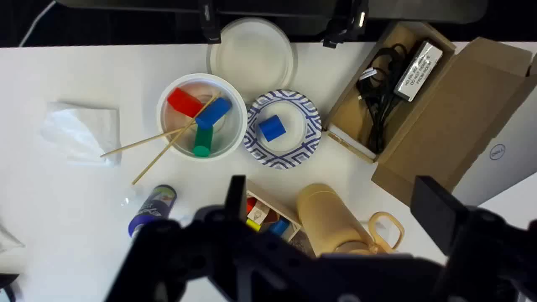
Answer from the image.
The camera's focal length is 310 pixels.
If the arm picks up the blue block at (271, 126) and sets it down on the white tissue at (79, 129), is its sideways motion in the image leftward? -> Yes
If the picture were rotated 90 degrees to the right, would the white tissue sit above or below the blue block at (271, 126)? -> Above
